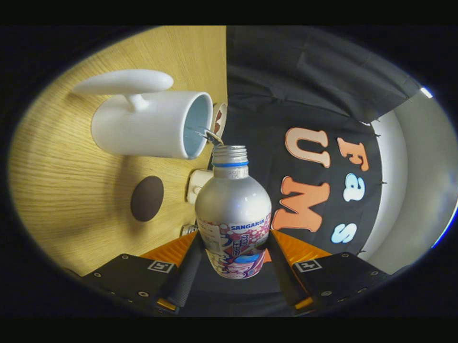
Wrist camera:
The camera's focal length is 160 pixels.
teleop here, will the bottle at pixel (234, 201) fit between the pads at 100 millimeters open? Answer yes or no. Yes
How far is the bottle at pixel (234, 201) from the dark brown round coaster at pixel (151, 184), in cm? 18.4 centimeters
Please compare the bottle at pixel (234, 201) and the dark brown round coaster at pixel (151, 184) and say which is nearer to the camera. The bottle
